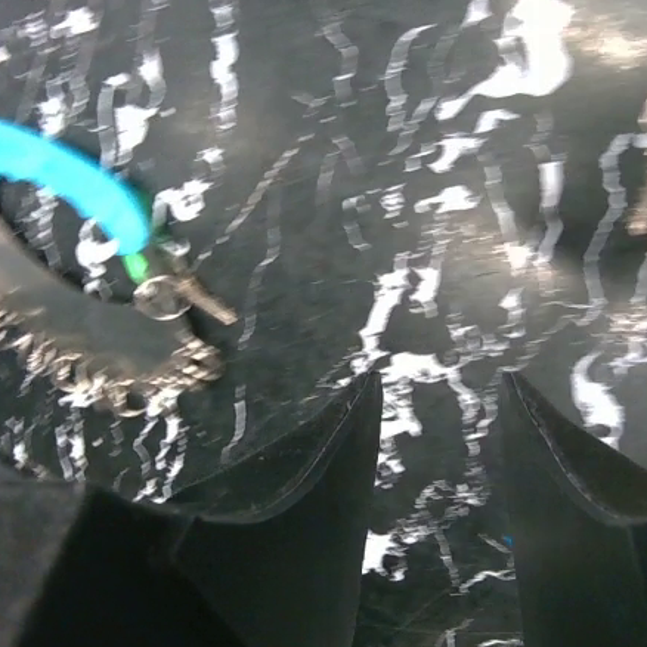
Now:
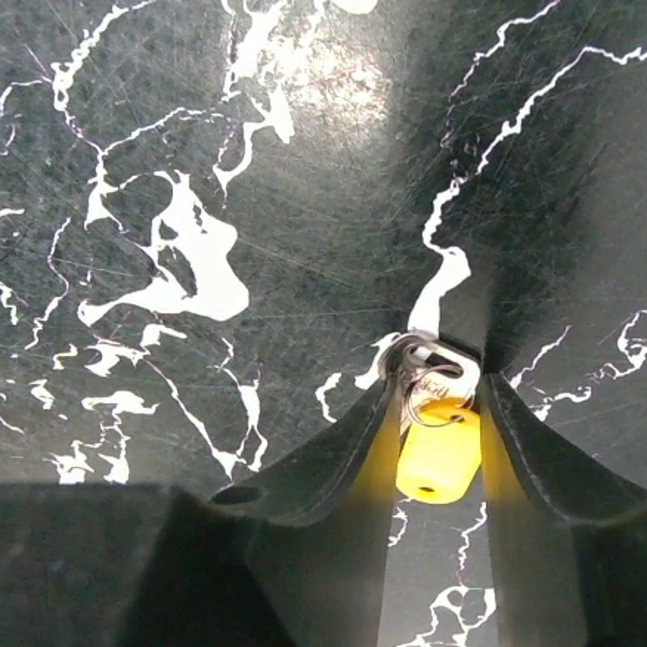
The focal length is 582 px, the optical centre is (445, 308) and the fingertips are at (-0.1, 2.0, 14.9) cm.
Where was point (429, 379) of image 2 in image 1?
out of view
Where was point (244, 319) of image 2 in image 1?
[557, 91]
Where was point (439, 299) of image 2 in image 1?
out of view
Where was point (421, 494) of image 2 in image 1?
out of view
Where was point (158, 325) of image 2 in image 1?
[494, 111]
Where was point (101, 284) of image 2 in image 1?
[460, 80]
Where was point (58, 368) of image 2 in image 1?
[408, 171]
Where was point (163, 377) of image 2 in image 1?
[486, 164]
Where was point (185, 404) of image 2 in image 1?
[501, 191]
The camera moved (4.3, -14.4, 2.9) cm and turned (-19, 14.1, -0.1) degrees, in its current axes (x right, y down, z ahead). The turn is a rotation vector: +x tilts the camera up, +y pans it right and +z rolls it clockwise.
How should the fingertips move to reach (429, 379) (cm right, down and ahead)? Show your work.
In image 1: out of view, so can't triangulate
Depth by eye ~ 15.0 cm
Right of the camera = (x - centre x) * depth / focal length = (429 - 445) * 15.0 / 582 = -0.4 cm
Down from the camera = (y - centre y) * depth / focal length = (379 - 308) * 15.0 / 582 = 1.8 cm
From the fingertips = (right, down, depth) - fingertips = (-0.4, 1.8, 15.0) - (-0.1, 2.0, 14.9) = (-0.3, -0.2, 0.1) cm
Between the fingers? yes
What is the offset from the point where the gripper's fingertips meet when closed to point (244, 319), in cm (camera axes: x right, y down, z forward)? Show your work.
In image 1: (557, 91)
Lens distortion: small
Without the rotation = (557, 91) rotated by (19, -14.1, 0.1) degrees = (420, -164)
Shift in y = -164 - 319 = -483 px
Pixels from centre = -164 - 308 = -472 px
Depth = (focal length * move down - pixels from centre * move ahead) / shift = (582 * (-14.4) - (-472) * 2.9) / (-483) = (-8380.8 - (-1368.8)) / (-483) = -7012 / (-483) = 14.5 cm
Right of the camera = (x - centre x) * depth / focal length = (244 - 445) * 14.5 / 582 = -5.0 cm
Down from the camera = (y - centre y) * depth / focal length = (319 - 308) * 14.5 / 582 = 0.3 cm
From the fingertips = (right, down, depth) - fingertips = (-5.0, 0.3, 14.5) - (-0.1, 2.0, 14.9) = (-4.9, -1.7, -0.4) cm
Between the fingers? maybe
